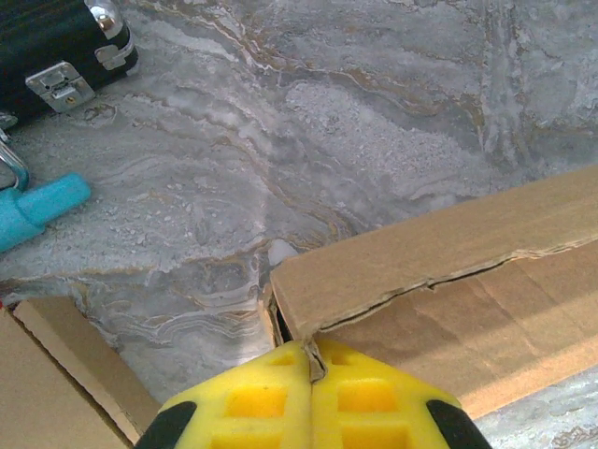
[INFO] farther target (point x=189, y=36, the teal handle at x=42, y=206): point x=189, y=36
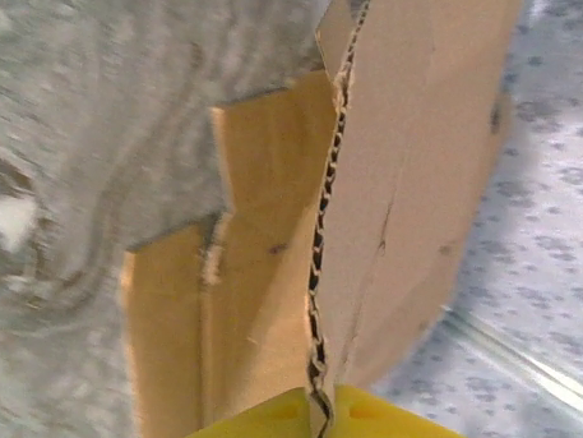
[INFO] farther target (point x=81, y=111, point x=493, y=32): point x=493, y=32
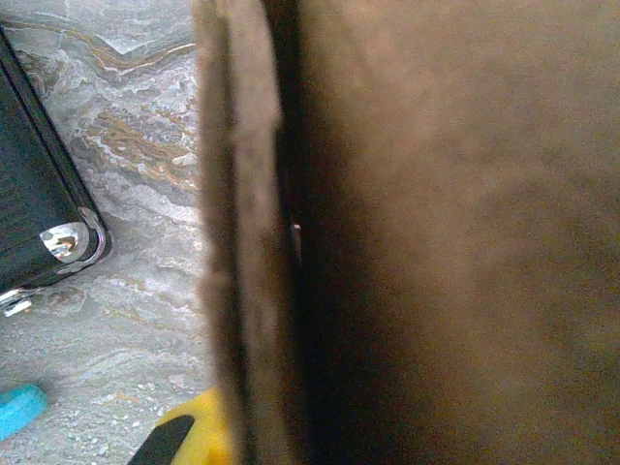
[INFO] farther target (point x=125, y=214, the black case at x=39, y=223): point x=125, y=214
